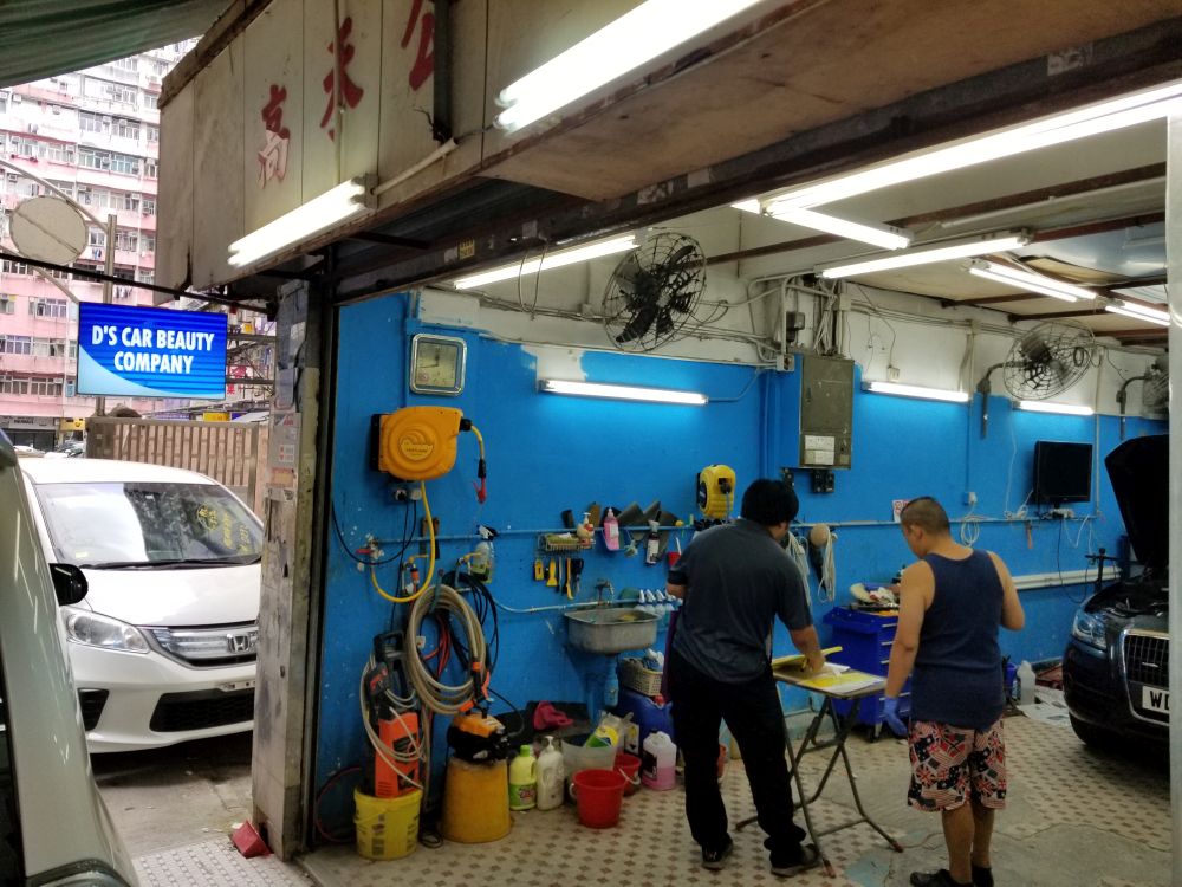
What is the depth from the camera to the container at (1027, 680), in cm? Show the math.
Edges: (1025, 660), (1029, 705)
Physical span parallel to the image plane ≈ 34.0 cm
Span in the image = √((1029 − 1025)² + (705 − 660)²) = 45 px
Focal length ≈ 890 px
Distance = focal length × physical span ÷ span in the image = 890 × 34.0 ÷ 45 = 672.4 cm
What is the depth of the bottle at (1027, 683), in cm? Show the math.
Edges: (1025, 660), (1029, 705)
Physical span parallel to the image plane ≈ 34.0 cm
Span in the image = √((1029 − 1025)² + (705 − 660)²) = 45 px
Distance = focal length × physical span ÷ span in the image = 890 × 34.0 ÷ 45 = 672.4 cm
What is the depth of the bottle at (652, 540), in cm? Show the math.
Edges: (654, 520), (651, 565)
Physical span parallel to the image plane ≈ 26.1 cm
Span in the image = √((654 − 651)² + (565 − 520)²) = 45 px
Distance = focal length × physical span ÷ span in the image = 890 × 26.1 ÷ 45 = 516.2 cm
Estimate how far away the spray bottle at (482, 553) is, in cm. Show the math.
Edges: (487, 525), (479, 579)
Physical span parallel to the image plane ≈ 27.1 cm
Span in the image = √((487 − 479)² + (579 − 525)²) = 55 px
Distance = focal length × physical span ÷ span in the image = 890 × 27.1 ÷ 55 = 438.5 cm
